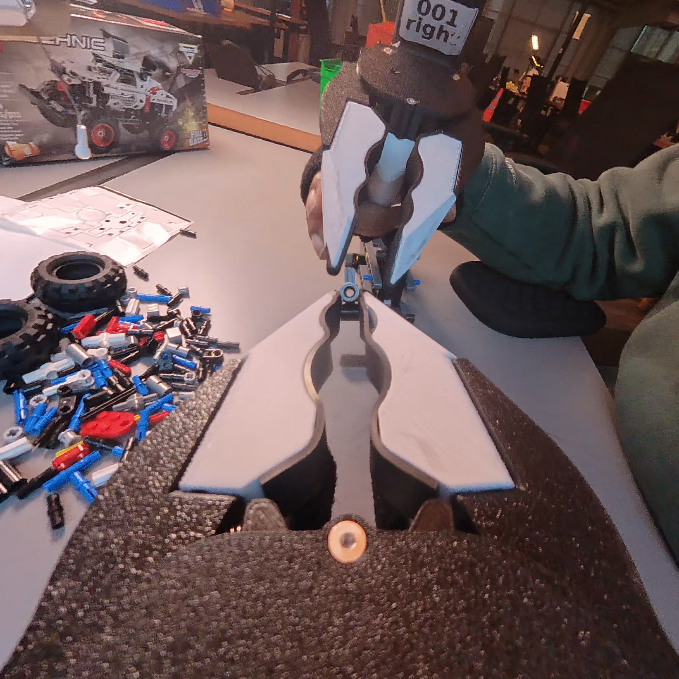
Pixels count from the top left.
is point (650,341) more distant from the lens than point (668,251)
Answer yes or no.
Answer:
no
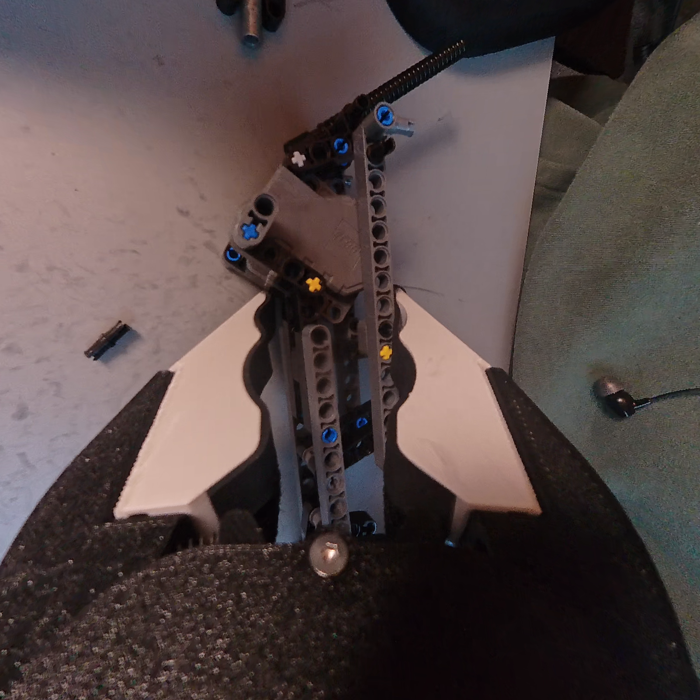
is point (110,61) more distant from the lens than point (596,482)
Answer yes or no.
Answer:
yes
